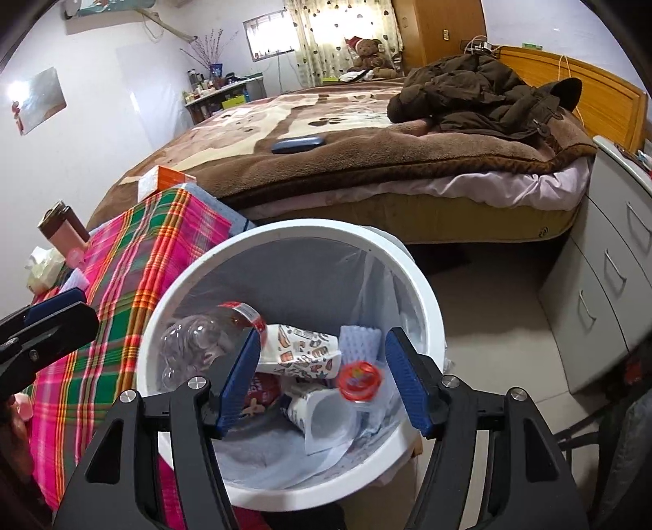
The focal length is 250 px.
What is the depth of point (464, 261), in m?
0.766
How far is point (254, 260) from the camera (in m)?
0.251
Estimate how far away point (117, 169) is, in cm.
123.7
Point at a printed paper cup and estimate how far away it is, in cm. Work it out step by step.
Position in the image: (302, 351)
Opposite edges: (296, 377), (304, 330)
Size in the image = √((304 − 296)² + (377 − 330)²) = 48 px
Real size ≈ 4.4 cm
Depth = focal length × real size / size in the image = 250 × 4.4 / 48 = 22.9 cm
